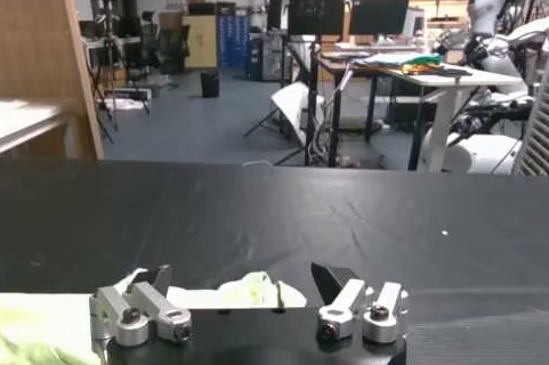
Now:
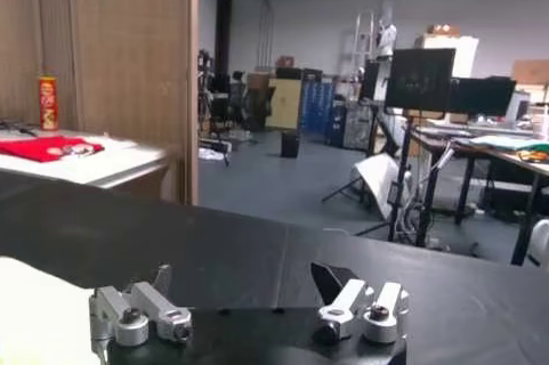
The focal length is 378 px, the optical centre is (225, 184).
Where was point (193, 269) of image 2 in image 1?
[67, 221]
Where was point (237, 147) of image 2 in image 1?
[158, 93]
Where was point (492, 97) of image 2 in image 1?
[387, 16]
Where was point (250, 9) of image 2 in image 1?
out of view
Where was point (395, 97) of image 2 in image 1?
[296, 24]
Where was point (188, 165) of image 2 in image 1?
[87, 119]
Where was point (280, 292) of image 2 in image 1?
[150, 228]
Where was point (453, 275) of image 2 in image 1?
[314, 186]
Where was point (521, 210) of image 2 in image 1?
[415, 120]
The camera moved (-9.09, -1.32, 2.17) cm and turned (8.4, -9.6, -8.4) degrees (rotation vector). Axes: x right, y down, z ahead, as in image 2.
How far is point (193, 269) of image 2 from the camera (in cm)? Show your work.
In image 1: (67, 221)
Lens distortion: small
Corrected for the turn = (67, 221) rotated by (-8.4, 9.6, 8.4) degrees = (127, 256)
Disparity in x = 127 − 193 = -66 px
Pixels from centre = 127 − 225 = -98 px
Depth = (focal length × move right − pixels from centre × move ahead) / disparity = (378 × (-9.09) − (-98) × 2.17) / (-66) = (-3436.02 − (-212.66)) / (-66) = -3223.36 / (-66) = 48.8 cm
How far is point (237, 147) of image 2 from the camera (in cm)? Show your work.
In image 1: (158, 93)
Lens distortion: small
Corrected for the turn = (158, 93) rotated by (-8.4, 9.6, 8.4) degrees = (232, 147)
Disparity in x = 232 − 237 = -5 px, too small to triangulate
Estimated depth ≈ 563.8 cm
